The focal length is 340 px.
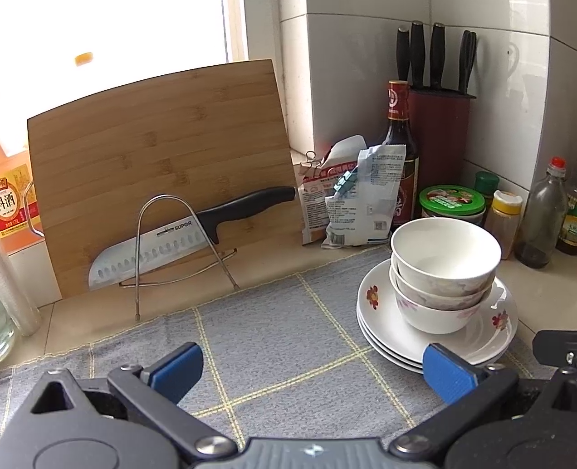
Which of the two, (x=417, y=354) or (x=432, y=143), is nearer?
(x=417, y=354)

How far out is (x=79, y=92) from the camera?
0.45m

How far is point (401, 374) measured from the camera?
30.4cm

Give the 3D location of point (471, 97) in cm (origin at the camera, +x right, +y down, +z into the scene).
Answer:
(28.1, -22.4, 44.5)

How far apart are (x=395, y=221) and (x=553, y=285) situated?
27.3 centimetres

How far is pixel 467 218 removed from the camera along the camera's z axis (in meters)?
0.43

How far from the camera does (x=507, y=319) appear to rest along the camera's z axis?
0.30 metres

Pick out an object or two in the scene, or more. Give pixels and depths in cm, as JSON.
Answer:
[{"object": "black-handled knife", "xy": [190, 237], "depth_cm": 41.4}, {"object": "bamboo cutting board", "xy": [163, 165], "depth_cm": 40.3}]

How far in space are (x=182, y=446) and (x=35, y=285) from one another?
545mm

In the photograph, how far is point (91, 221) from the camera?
0.38m

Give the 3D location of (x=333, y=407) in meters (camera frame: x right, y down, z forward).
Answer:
(0.040, 0.160, 0.283)

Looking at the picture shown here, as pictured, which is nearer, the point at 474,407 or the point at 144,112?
the point at 474,407

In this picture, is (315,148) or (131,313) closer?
(131,313)

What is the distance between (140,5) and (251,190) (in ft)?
1.42

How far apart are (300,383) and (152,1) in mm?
662

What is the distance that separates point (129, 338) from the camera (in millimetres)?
378

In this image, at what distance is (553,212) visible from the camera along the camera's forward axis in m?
0.37

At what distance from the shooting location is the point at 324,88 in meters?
0.50
